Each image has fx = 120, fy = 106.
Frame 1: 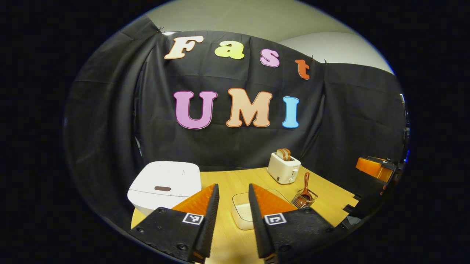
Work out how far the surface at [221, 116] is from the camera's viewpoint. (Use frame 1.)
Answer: 29.9 inches.
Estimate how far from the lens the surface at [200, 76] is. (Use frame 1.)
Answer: 26.2 inches.
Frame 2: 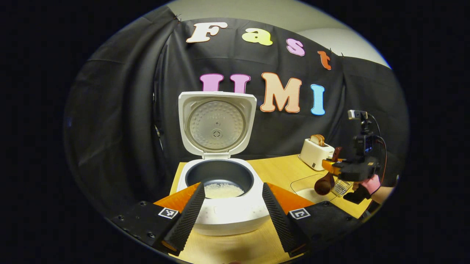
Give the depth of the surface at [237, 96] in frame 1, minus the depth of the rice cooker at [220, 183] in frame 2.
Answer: 13.9 inches.
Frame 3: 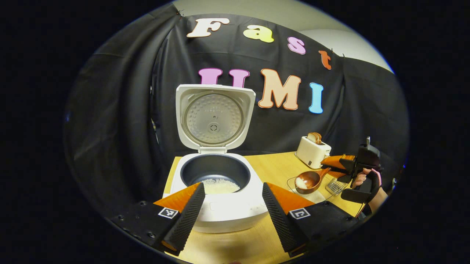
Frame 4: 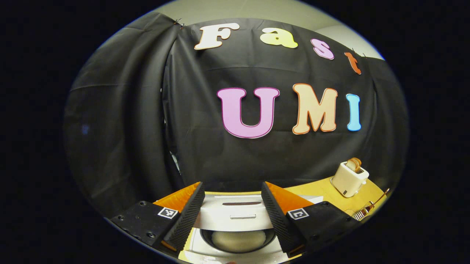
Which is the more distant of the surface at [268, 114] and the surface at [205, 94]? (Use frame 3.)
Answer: The surface at [268, 114].
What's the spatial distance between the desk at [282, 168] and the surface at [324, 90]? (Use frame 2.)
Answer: 31.3 inches.
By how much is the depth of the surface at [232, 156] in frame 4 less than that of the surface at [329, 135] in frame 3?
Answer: 7.8 inches.
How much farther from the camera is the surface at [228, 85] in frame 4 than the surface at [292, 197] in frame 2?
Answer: 17.0 inches.
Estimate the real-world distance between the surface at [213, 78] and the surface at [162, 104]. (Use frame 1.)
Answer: 15.2 inches.
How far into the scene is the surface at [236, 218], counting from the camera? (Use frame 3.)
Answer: 5.9 inches.
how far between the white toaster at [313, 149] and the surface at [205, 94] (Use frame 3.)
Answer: 24.8 inches.
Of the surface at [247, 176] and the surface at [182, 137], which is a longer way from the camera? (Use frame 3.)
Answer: The surface at [182, 137].
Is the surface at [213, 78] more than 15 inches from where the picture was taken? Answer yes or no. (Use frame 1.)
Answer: Yes.
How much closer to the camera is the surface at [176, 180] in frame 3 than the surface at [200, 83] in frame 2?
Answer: 14.7 inches.
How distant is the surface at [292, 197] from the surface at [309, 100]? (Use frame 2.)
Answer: 35.1 inches.
